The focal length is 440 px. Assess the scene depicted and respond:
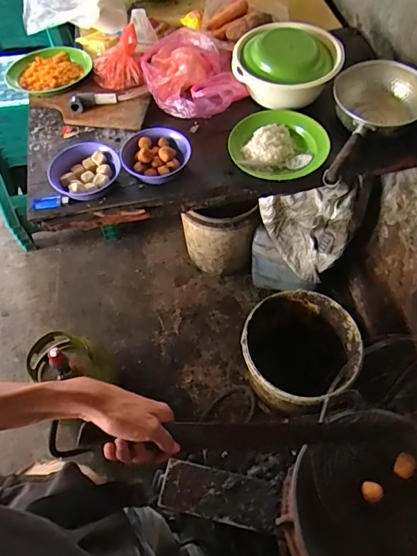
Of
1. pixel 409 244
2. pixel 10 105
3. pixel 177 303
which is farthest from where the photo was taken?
pixel 177 303

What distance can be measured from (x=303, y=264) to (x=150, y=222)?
2.481ft

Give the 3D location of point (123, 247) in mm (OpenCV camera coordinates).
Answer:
(-347, -126, 1802)

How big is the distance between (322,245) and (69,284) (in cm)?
97.1

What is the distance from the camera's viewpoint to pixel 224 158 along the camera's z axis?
0.984 m

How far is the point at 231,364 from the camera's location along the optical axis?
1.528 m

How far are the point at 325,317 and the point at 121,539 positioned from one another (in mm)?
960

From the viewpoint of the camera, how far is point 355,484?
71.0cm

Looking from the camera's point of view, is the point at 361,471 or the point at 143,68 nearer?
the point at 361,471

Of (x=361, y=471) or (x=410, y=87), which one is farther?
(x=410, y=87)

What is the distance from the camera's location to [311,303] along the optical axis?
4.207 feet

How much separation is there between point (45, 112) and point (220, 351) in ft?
3.060

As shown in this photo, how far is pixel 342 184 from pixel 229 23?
0.532 metres

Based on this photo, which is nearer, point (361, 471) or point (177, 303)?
point (361, 471)

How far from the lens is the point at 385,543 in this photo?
68.6 cm

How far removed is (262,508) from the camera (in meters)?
0.779

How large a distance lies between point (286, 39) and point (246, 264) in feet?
2.568

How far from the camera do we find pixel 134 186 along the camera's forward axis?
963 mm

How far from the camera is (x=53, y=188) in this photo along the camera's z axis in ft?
3.012

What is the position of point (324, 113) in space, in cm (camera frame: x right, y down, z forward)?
(27.9, -39.5, 105.9)

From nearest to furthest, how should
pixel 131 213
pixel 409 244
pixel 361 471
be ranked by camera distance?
pixel 361 471 < pixel 131 213 < pixel 409 244

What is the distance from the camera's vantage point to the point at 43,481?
0.451 meters

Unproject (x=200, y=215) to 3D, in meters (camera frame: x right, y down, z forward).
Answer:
(-0.025, -0.196, 1.395)
